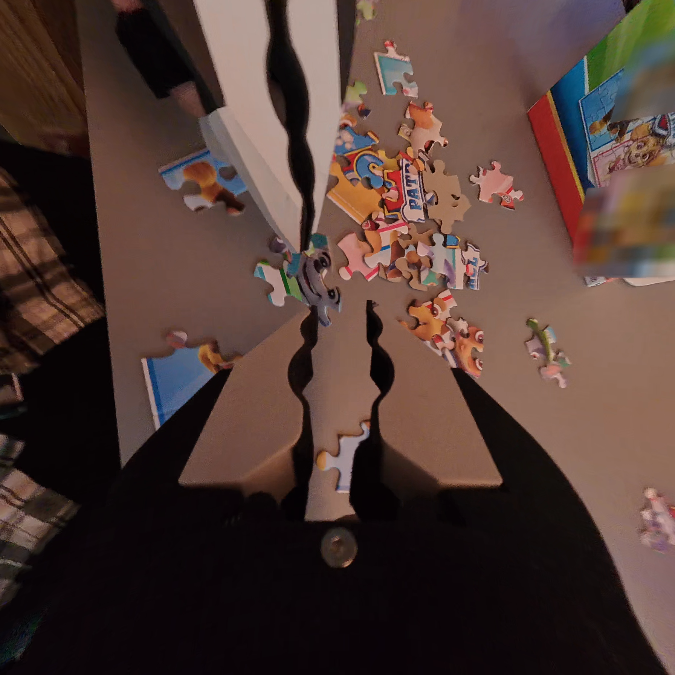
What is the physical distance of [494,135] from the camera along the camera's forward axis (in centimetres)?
27.1

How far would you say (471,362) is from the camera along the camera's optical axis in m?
0.225

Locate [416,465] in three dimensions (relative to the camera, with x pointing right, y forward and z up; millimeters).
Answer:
(17, 66, -28)

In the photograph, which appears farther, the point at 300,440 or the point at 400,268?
the point at 400,268

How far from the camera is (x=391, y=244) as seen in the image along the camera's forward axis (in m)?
0.219

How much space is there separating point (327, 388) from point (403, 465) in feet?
0.417

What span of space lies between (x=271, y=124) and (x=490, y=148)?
235 mm

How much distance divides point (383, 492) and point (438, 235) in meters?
0.187

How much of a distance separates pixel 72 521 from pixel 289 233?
0.942ft

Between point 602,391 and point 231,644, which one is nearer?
point 231,644

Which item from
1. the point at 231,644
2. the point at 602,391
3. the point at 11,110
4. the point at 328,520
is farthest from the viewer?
the point at 11,110

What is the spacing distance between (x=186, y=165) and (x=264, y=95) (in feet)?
0.328

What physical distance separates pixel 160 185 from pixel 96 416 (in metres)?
0.199

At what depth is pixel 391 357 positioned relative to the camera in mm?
98

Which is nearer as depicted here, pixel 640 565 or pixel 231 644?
pixel 231 644

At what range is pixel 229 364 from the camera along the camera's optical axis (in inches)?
7.04

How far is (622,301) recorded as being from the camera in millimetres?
287

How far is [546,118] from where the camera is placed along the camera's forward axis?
278 mm

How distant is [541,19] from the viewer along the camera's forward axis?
0.317 metres

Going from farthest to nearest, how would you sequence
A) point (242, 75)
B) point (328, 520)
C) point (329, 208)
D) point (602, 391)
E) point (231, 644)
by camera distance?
point (602, 391) > point (329, 208) > point (328, 520) > point (242, 75) > point (231, 644)

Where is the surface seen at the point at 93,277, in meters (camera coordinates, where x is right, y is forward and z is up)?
(-0.223, 0.282, 0.055)

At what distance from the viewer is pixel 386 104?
24.2 cm

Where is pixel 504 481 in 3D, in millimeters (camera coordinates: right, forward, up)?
(35, 63, -30)
